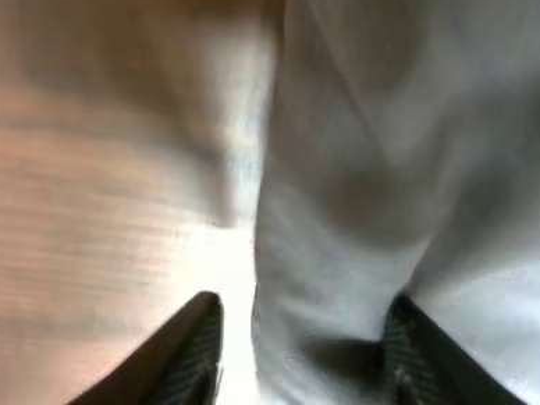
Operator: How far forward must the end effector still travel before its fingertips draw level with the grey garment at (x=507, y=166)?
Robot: approximately 1.9 centimeters
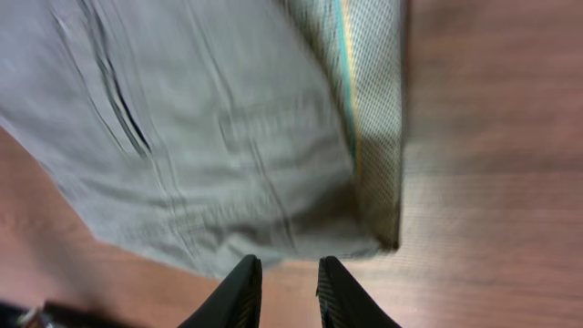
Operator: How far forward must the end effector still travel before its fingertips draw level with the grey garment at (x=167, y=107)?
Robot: approximately 11.3 centimeters
